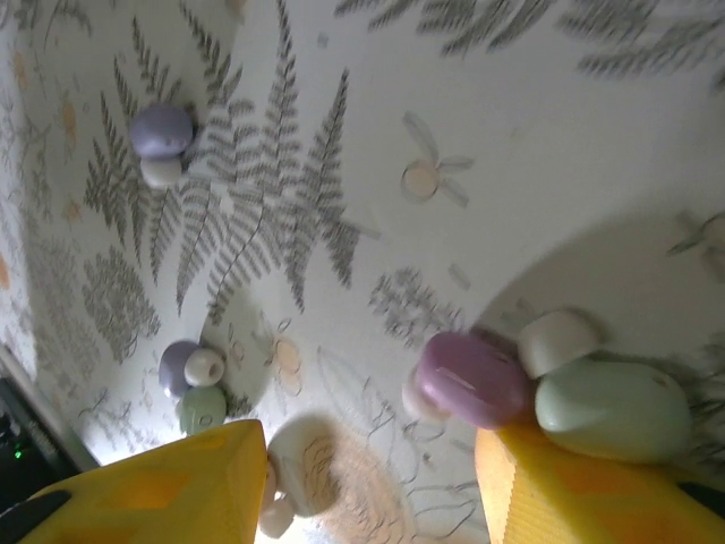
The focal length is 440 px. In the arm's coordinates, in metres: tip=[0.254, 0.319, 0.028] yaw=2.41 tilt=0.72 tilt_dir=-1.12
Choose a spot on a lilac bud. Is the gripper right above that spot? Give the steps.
Lilac bud: pixel (470, 380)
Where the gripper would land: (412, 411)
Error right in the image ≈ 0.019 m
Error up in the image ≈ 0.016 m
Image right, in the arm's axes = (cos(yaw), sin(yaw)) = (cos(2.41), sin(2.41)) = (-0.744, 0.668)
Image up, in the arm's axes = (-sin(yaw), cos(yaw)) = (-0.668, -0.744)
Move = error right × image right + error up × image up = 0.019 × (-0.744, 0.668) + 0.016 × (-0.668, -0.744) = (-0.025, 0.001) m
Target = tip + move = (0.254, 0.319) + (-0.025, 0.001) = (0.229, 0.320) m
Distance to move = √((-0.025)² + 0.001²) = 0.025 m
Lined up (within 0.02 m)? 0.025 ≥ 0.02, so no
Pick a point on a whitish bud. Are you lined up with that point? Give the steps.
Whitish bud: pixel (276, 519)
Where the gripper would land: (412, 411)
Error right in the image ≈ -0.046 m
Error up in the image ≈ -0.049 m
Image right, in the arm's axes = (cos(yaw), sin(yaw)) = (cos(2.41), sin(2.41)) = (-0.744, 0.668)
Image up, in the arm's axes = (-sin(yaw), cos(yaw)) = (-0.668, -0.744)
Move = error right × image right + error up × image up = -0.046 × (-0.744, 0.668) + (-0.049) × (-0.668, -0.744) = (0.067, 0.006) m
Target = tip + move = (0.254, 0.319) + (0.067, 0.006) = (0.321, 0.325) m
Distance to move = √(0.067² + 0.006²) = 0.067 m
Lined up (within 0.02 m)? 0.067 ≥ 0.02, so no
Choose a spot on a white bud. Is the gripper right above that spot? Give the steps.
White bud: pixel (561, 339)
Where the gripper would land: (412, 411)
Error right in the image ≈ 0.033 m
Error up in the image ≈ 0.024 m
Image right, in the arm's axes = (cos(yaw), sin(yaw)) = (cos(2.41), sin(2.41)) = (-0.744, 0.668)
Image up, in the arm's axes = (-sin(yaw), cos(yaw)) = (-0.668, -0.744)
Move = error right × image right + error up × image up = 0.033 × (-0.744, 0.668) + 0.024 × (-0.668, -0.744) = (-0.041, 0.004) m
Target = tip + move = (0.254, 0.319) + (-0.041, 0.004) = (0.213, 0.323) m
Distance to move = √((-0.041)² + 0.004²) = 0.041 m
Lined up (within 0.02 m)? 0.041 ≥ 0.02, so no
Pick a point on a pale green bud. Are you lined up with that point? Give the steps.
Pale green bud: pixel (612, 409)
Where the gripper would land: (412, 411)
Error right in the image ≈ 0.043 m
Error up in the image ≈ 0.017 m
Image right, in the arm's axes = (cos(yaw), sin(yaw)) = (cos(2.41), sin(2.41)) = (-0.744, 0.668)
Image up, in the arm's axes = (-sin(yaw), cos(yaw)) = (-0.668, -0.744)
Move = error right × image right + error up × image up = 0.043 × (-0.744, 0.668) + 0.017 × (-0.668, -0.744) = (-0.043, 0.016) m
Target = tip + move = (0.254, 0.319) + (-0.043, 0.016) = (0.211, 0.335) m
Distance to move = √((-0.043)² + 0.016²) = 0.046 m
Lined up (within 0.02 m)? 0.046 ≥ 0.02, so no
